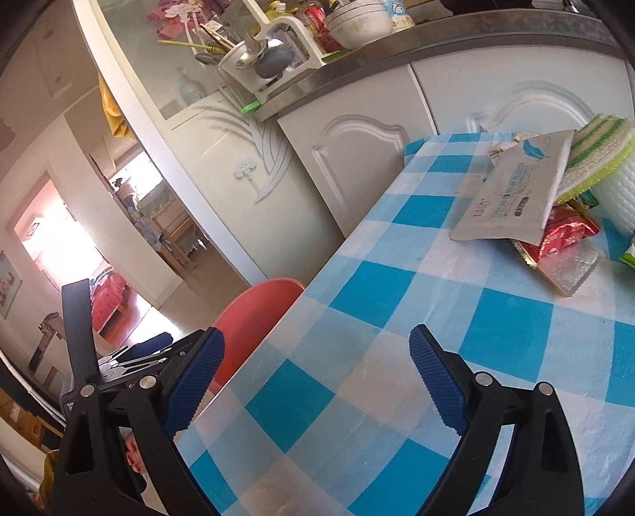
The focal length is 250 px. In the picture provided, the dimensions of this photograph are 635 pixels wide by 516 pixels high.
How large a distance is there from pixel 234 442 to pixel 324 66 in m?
0.57

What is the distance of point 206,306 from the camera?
1.67 m

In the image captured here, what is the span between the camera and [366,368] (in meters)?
0.15

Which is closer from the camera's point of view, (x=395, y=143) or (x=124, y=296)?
(x=395, y=143)

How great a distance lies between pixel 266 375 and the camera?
18.2 cm

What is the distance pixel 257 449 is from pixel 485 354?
0.16 m

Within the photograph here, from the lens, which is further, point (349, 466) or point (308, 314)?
point (308, 314)

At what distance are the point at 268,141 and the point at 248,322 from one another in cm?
52.5

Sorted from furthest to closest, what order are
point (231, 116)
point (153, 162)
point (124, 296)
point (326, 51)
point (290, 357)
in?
point (124, 296)
point (231, 116)
point (153, 162)
point (326, 51)
point (290, 357)

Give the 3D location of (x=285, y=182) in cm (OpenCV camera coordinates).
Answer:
(-10.1, -23.6, 74.9)

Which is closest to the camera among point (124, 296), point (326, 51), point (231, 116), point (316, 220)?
point (326, 51)

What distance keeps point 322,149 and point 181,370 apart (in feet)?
1.99

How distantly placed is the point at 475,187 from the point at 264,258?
0.62 metres

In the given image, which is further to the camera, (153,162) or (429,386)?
(153,162)

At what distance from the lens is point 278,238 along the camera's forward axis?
76.4 centimetres

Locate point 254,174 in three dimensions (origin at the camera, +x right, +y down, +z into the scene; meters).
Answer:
(-0.184, -0.243, 0.681)

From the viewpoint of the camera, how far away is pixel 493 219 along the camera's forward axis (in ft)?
0.48

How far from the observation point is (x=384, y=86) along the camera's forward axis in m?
0.37

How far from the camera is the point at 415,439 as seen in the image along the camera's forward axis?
10.0cm

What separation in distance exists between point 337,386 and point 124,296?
15.030ft

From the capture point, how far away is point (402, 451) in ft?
0.32

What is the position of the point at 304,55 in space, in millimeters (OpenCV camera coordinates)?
(-30, -435, 399)

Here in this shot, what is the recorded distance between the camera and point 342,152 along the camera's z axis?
1.836ft
